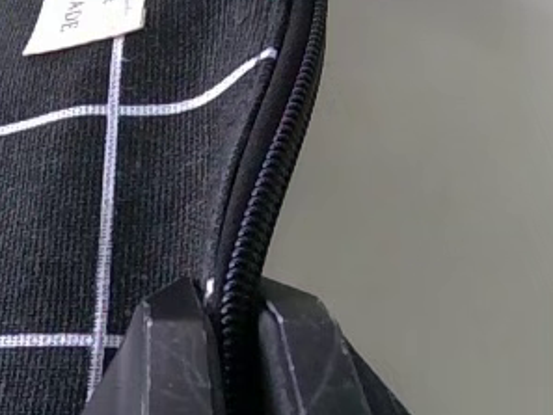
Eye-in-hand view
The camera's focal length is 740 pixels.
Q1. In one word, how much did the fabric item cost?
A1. Unknown

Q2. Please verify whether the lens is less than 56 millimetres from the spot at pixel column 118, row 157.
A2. nope

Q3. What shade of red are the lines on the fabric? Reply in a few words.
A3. They're white, not red.

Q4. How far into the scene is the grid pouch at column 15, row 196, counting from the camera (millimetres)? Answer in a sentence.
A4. The range from the camera to the grid pouch at column 15, row 196 is 126 millimetres.

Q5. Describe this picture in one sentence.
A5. A dark gripper is closed around the zippered edge of a black fabric item with white grid lines, over a plain grey surface.

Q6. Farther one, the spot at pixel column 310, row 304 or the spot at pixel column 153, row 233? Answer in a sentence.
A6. Depth comparison of the spot at pixel column 310, row 304 and the spot at pixel column 153, row 233: the farther is the spot at pixel column 153, row 233.

